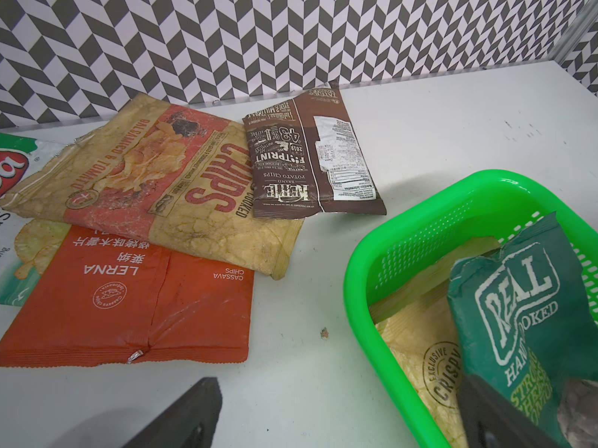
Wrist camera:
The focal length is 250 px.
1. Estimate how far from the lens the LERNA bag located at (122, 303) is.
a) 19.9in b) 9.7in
b) 9.7in
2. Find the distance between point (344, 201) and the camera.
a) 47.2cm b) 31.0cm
b) 31.0cm
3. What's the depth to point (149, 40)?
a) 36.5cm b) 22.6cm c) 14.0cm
a) 36.5cm
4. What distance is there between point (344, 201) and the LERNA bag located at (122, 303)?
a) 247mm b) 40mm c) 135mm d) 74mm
a) 247mm
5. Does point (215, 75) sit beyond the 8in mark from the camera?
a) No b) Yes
b) Yes
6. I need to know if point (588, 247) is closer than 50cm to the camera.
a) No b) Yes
b) Yes
